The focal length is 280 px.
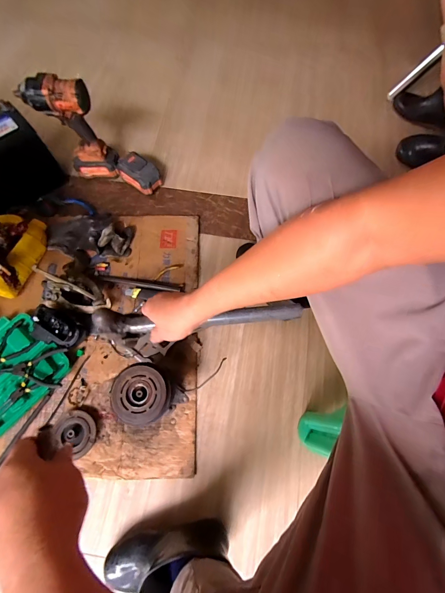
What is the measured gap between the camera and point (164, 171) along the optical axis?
0.941m

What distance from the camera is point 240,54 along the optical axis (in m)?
1.328

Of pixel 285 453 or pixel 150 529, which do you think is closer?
pixel 150 529

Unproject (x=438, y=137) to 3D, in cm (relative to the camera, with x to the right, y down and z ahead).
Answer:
(68.8, -50.6, 89.3)

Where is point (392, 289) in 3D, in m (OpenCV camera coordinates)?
(0.212, -0.009, 0.350)

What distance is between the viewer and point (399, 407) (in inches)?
12.59

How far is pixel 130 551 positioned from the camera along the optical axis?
0.561 m

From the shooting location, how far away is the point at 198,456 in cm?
64.9

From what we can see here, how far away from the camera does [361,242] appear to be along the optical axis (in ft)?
0.862

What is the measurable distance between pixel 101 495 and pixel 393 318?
2.294 feet

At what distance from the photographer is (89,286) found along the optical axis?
74.6cm

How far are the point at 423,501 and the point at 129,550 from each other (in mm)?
562

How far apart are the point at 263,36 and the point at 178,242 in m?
1.142

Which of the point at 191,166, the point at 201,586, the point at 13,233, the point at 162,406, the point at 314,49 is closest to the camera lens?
the point at 201,586

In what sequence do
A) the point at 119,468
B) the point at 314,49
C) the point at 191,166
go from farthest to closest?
the point at 314,49, the point at 191,166, the point at 119,468

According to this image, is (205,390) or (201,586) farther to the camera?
(205,390)

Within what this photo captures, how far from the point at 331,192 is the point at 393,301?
15.5 cm

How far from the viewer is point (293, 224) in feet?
0.980

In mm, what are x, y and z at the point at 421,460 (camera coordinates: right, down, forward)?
(212, 174, 298)

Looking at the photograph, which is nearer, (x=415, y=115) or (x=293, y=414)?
(x=293, y=414)

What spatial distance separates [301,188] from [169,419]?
590mm

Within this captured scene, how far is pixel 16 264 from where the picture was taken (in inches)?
29.07

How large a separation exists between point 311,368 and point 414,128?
973 mm
